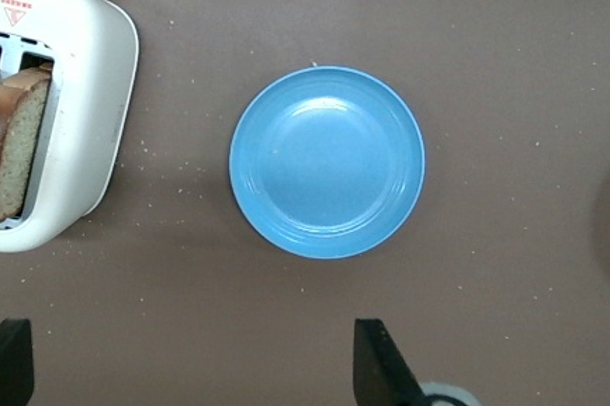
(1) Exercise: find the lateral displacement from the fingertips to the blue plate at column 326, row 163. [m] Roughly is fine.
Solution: right by 0.11
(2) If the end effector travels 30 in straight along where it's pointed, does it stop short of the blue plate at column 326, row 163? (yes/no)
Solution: No
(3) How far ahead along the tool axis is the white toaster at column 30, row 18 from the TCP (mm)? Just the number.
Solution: 258
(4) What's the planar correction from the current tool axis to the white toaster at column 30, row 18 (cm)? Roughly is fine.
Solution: left by 14, up by 12
